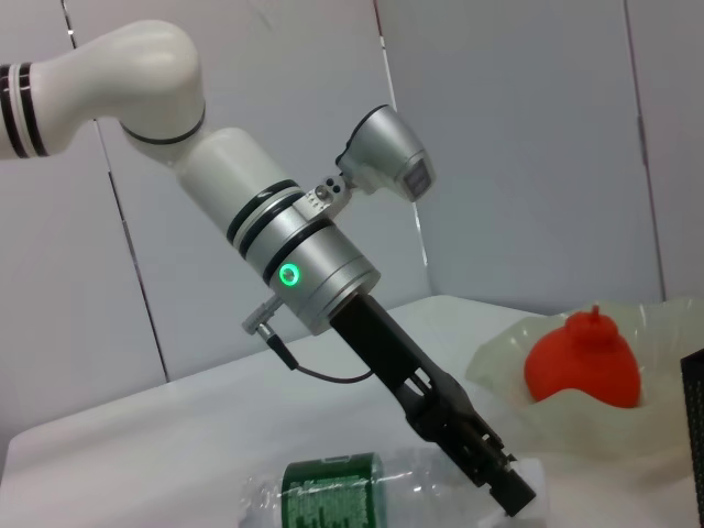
(1) depth of the spot at pixel (69, 446)
In centimetres, please. Round it.
Solution: 70 centimetres
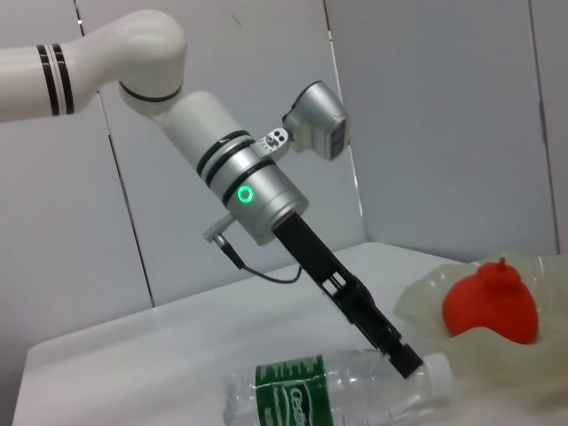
(2) depth of the bottle located at (337, 395)
In centimetres, please. Round it.
Solution: 41 centimetres
